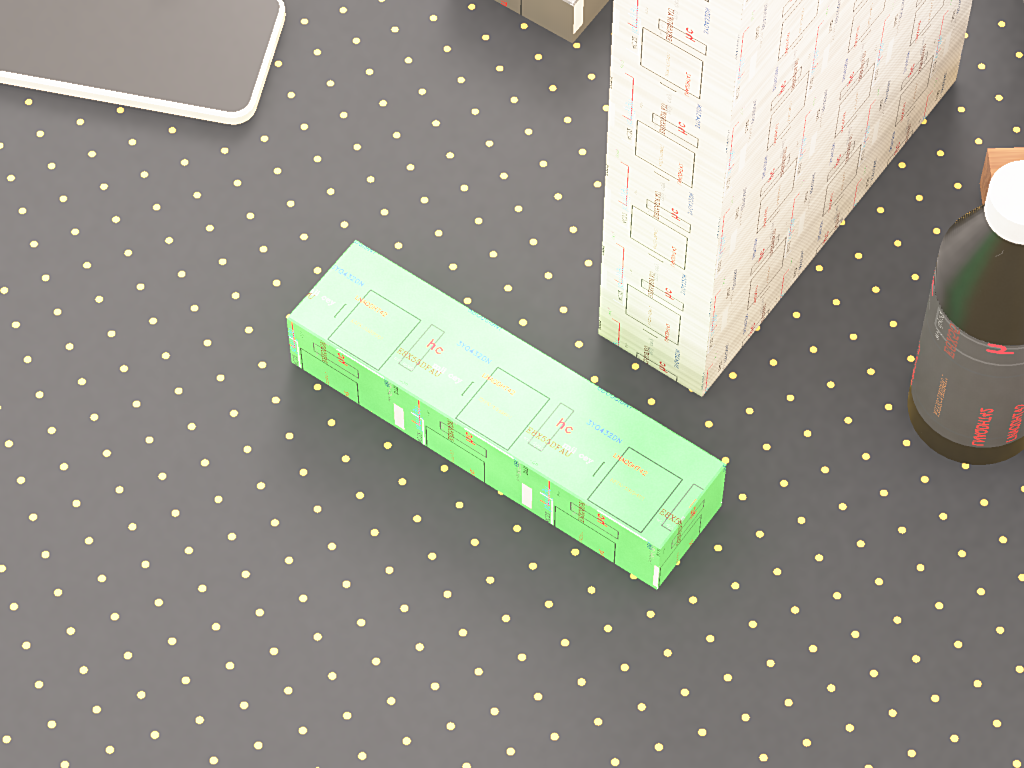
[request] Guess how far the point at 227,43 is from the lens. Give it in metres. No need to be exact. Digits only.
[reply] 1.4
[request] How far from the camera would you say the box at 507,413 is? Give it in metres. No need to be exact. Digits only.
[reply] 1.3
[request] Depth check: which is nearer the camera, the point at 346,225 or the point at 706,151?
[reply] point at 706,151
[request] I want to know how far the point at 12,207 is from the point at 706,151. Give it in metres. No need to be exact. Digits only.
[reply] 0.4
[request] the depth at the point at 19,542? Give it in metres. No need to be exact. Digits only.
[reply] 1.3
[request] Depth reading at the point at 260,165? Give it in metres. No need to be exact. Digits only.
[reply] 1.4
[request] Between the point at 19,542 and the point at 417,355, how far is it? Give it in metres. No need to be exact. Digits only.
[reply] 0.2
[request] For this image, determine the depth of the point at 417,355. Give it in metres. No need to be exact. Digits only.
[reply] 1.3
